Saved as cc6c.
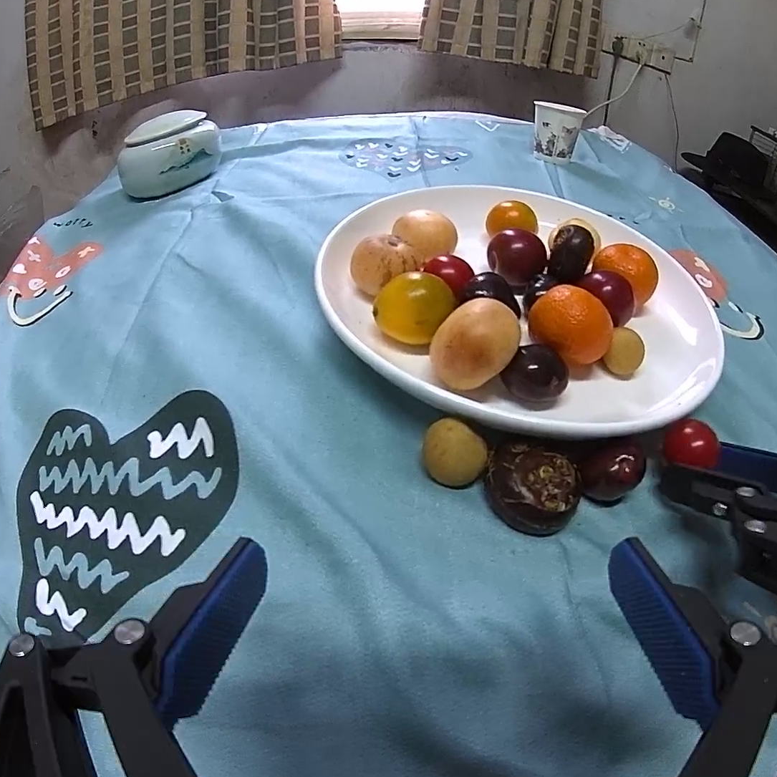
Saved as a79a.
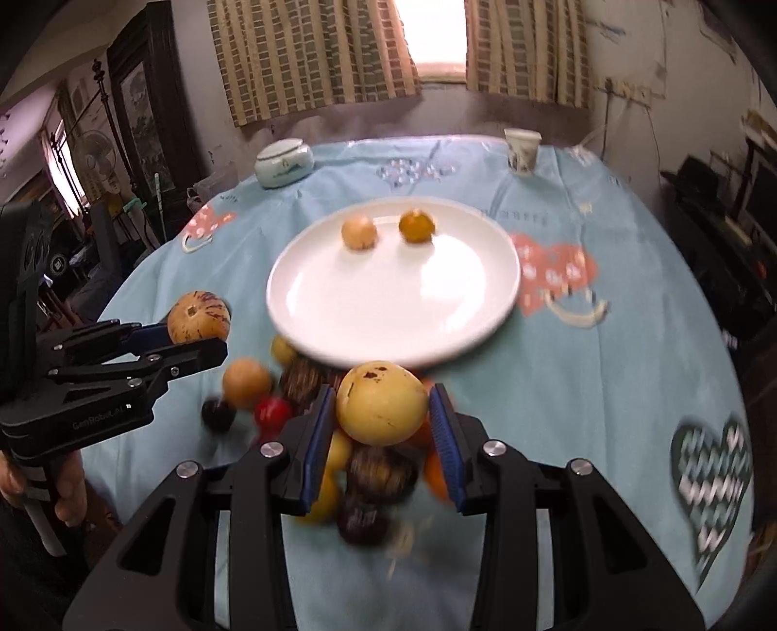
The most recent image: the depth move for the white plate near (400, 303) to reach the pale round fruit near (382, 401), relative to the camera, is closer
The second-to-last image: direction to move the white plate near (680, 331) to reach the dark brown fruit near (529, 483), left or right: left
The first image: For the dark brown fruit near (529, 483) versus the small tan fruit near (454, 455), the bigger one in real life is the dark brown fruit.
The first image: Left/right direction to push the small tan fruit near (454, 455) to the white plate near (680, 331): right.
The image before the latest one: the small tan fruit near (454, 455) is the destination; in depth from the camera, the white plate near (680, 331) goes closer
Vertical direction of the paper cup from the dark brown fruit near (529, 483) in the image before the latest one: up
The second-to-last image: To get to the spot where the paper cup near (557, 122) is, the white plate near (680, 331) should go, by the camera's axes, 0.5 centimeters to the left, 33.0 centimeters up and 20.9 centimeters forward.
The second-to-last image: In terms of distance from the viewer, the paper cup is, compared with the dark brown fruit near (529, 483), farther.
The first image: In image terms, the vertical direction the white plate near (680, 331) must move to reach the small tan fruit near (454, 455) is down.
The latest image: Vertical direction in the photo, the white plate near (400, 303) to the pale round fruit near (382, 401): down.
